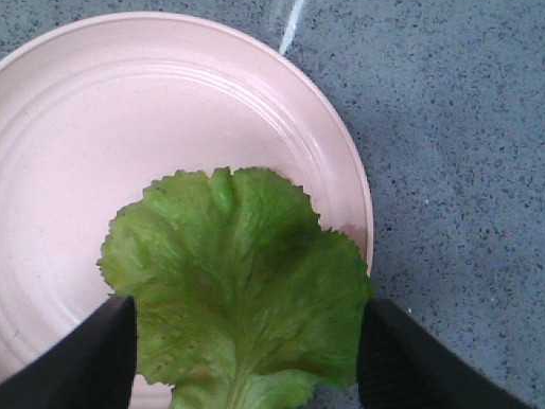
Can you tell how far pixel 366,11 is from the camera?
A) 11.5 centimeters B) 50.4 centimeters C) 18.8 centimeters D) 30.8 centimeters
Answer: D)
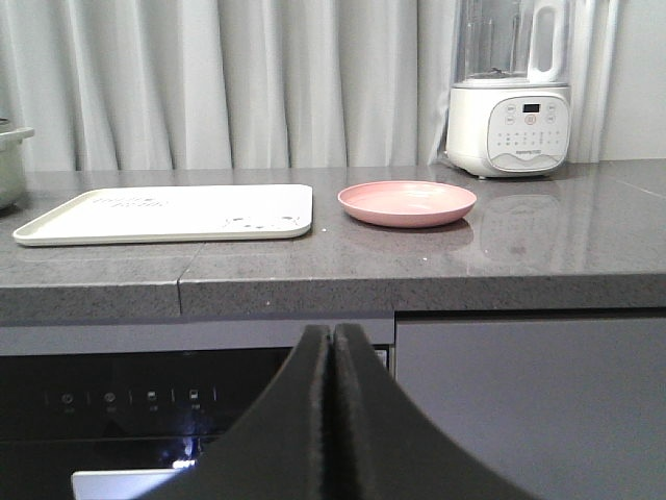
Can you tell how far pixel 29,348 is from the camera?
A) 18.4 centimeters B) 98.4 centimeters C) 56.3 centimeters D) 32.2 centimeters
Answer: C)
